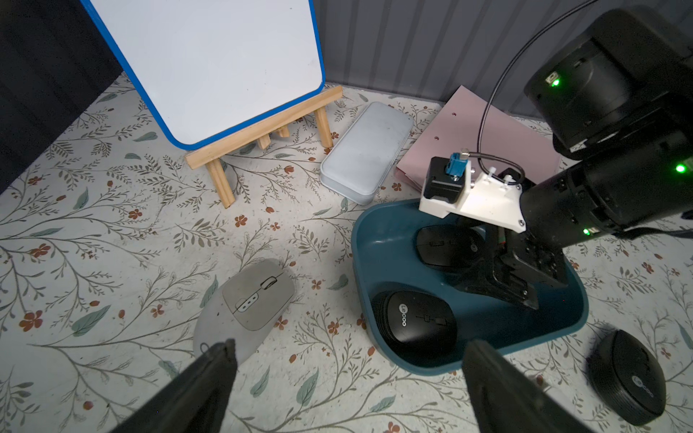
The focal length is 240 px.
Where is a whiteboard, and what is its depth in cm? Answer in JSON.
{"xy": [220, 62], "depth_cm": 25.3}
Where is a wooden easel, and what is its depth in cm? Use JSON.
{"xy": [203, 157], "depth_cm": 26.1}
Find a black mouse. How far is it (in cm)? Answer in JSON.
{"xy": [415, 318], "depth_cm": 25.3}
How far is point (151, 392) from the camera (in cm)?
22.0
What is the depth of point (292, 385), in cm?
23.7
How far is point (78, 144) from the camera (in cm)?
34.8
